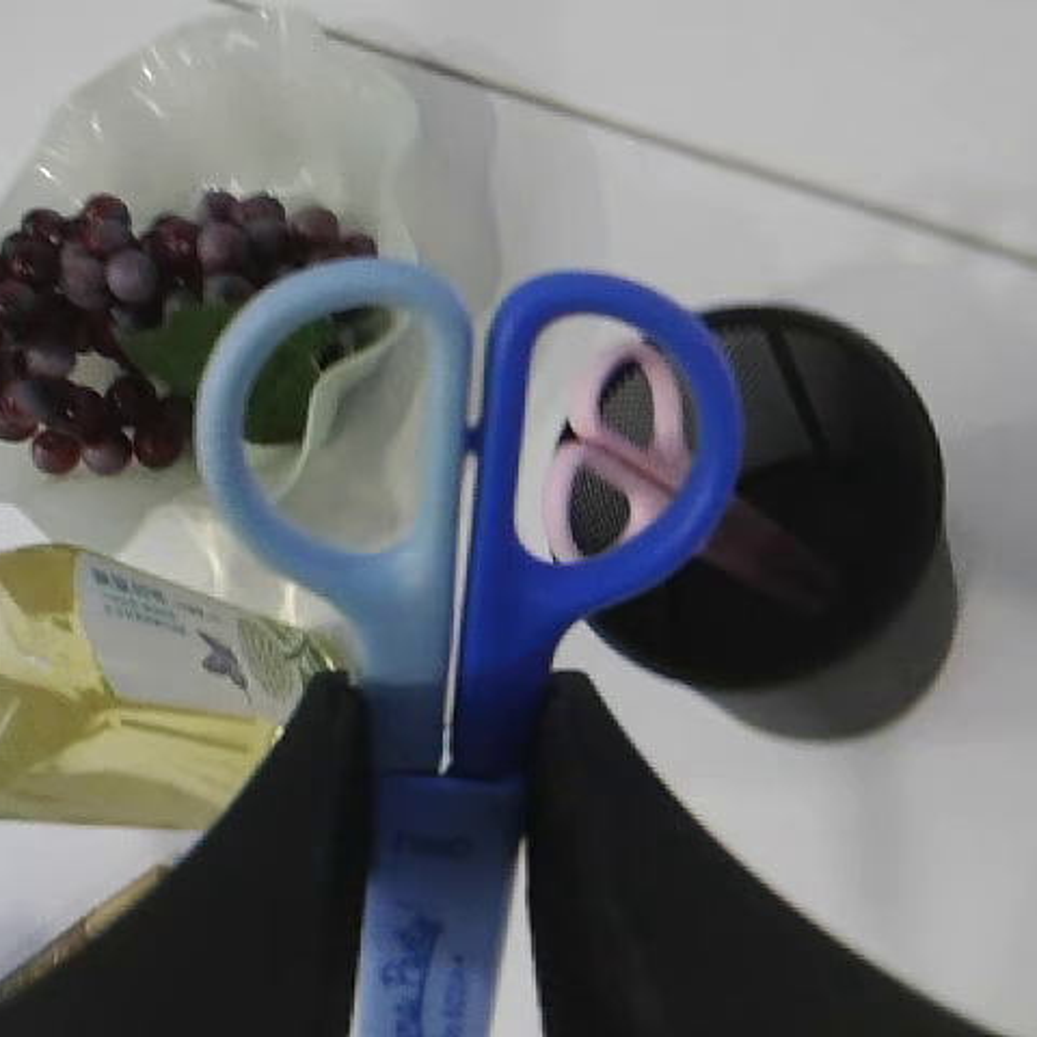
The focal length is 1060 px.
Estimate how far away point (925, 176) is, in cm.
33.7
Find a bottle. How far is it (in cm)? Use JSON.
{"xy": [52, 681], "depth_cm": 25.7}
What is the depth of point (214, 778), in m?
0.308
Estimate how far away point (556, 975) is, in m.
0.099
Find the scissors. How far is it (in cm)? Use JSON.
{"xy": [441, 876], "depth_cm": 11.8}
